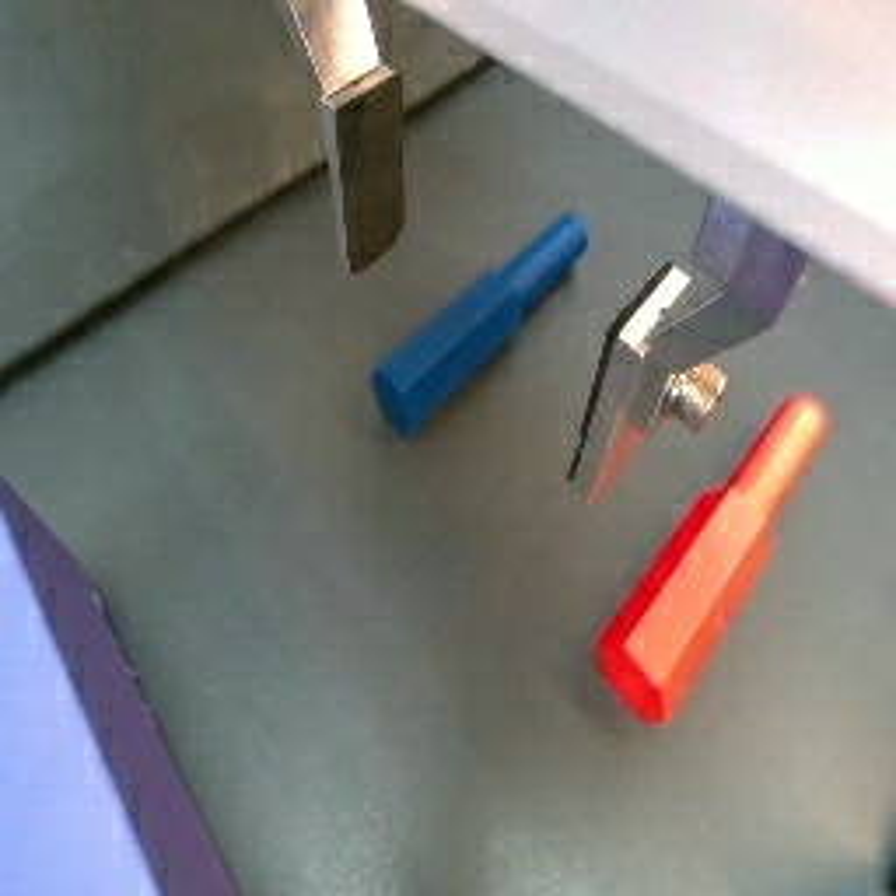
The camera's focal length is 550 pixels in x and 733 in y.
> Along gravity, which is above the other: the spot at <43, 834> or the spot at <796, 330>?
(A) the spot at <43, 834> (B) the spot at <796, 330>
(A)
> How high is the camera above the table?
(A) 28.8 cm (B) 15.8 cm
(B)
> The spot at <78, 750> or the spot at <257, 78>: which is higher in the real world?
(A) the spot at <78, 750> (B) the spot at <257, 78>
(A)
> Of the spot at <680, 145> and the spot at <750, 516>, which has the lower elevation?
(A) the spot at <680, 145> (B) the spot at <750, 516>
(B)
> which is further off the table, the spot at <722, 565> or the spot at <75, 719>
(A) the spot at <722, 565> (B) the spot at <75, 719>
(B)
